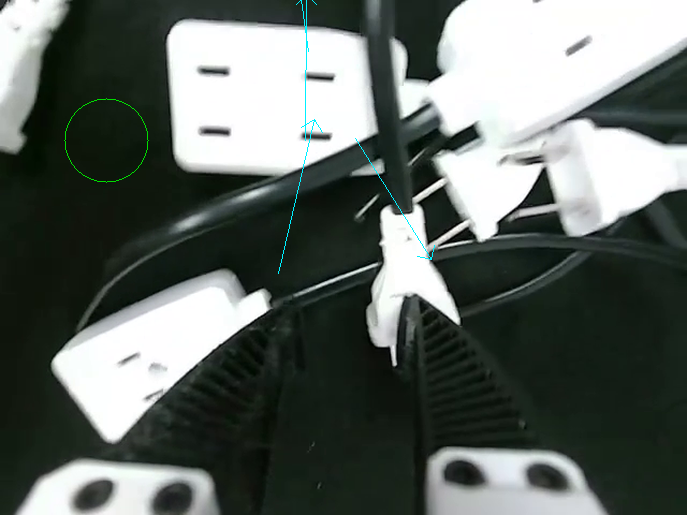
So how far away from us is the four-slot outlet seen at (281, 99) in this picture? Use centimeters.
9.9

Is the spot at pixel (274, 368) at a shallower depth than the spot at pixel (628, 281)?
yep

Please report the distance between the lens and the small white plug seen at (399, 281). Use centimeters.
11.8

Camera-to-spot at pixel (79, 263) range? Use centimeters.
13.2

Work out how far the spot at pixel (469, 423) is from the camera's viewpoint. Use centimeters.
8.7

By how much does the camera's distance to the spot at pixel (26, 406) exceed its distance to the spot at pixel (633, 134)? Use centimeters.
3.8

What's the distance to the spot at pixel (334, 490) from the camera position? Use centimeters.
16.1

